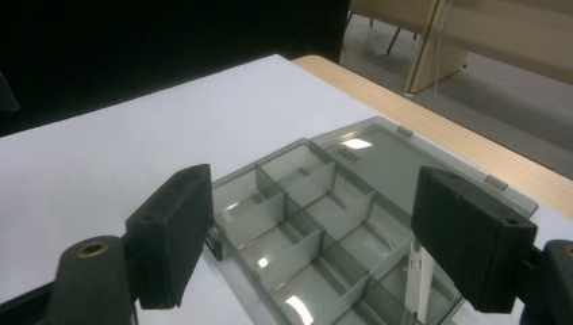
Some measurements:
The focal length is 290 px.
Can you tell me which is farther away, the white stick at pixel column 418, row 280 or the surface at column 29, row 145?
Between the white stick at pixel column 418, row 280 and the surface at column 29, row 145, the one lying at greater depth is the surface at column 29, row 145.
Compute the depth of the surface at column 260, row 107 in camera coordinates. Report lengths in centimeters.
The camera sees the surface at column 260, row 107 at a depth of 42.9 cm.
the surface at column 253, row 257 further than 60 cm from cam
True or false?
false
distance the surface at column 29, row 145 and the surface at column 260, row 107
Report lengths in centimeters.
The real-world distance between the surface at column 29, row 145 and the surface at column 260, row 107 is approximately 29.5 cm.
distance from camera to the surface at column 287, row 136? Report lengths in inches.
The depth of the surface at column 287, row 136 is 15.1 in.
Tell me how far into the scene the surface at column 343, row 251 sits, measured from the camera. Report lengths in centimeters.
The surface at column 343, row 251 lies at roughly 21.8 cm from the camera.
